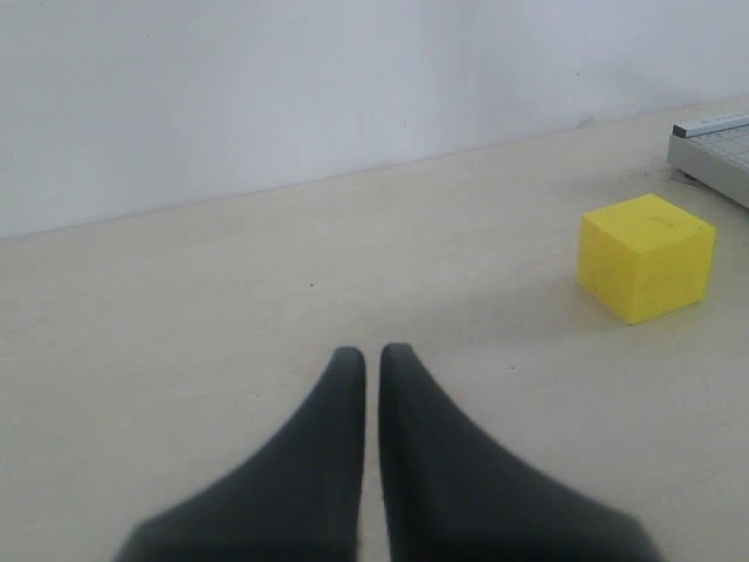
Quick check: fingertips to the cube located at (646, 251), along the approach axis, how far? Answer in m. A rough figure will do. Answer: 0.25 metres.
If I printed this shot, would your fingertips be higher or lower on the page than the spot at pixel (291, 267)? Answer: Lower.
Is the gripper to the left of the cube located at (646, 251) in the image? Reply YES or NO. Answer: YES.
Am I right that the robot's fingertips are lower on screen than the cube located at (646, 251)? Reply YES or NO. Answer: YES.
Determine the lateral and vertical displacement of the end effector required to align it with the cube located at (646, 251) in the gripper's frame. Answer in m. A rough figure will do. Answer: 0.17 metres right; 0.06 metres down.
